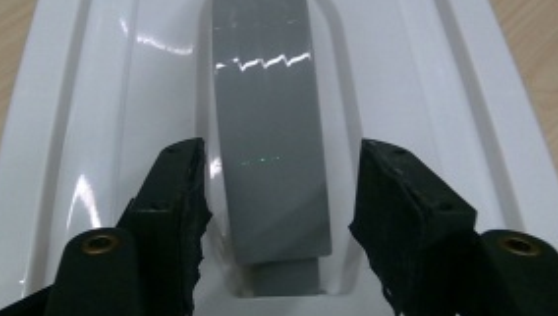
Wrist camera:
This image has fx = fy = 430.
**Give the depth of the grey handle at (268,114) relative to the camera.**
11.8 centimeters

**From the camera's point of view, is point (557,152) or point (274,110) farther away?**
point (557,152)

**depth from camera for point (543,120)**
32.3 centimeters

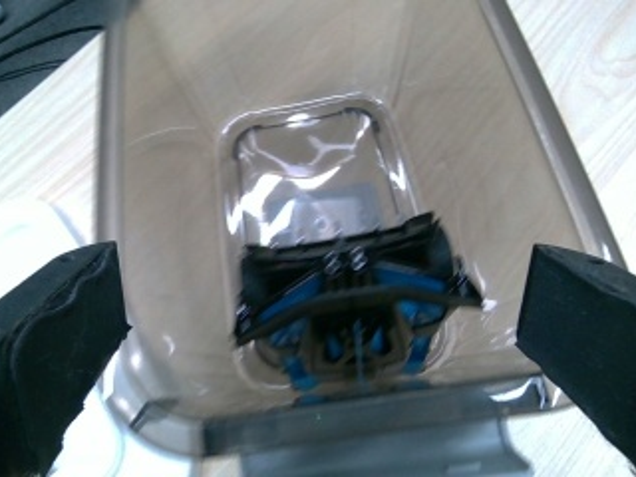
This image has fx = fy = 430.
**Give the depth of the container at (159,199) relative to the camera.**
29.7 centimeters

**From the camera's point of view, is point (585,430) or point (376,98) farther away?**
point (376,98)

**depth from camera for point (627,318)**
7.0 centimeters

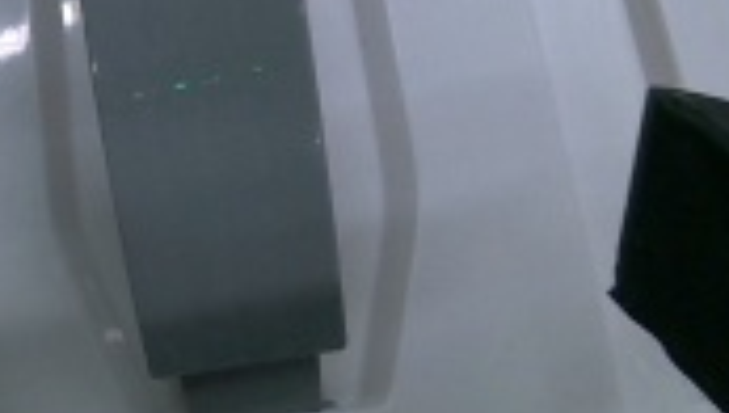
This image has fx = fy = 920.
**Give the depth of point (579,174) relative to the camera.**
14.9 centimeters

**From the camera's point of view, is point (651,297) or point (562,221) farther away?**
point (562,221)

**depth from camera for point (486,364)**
14.1 centimeters

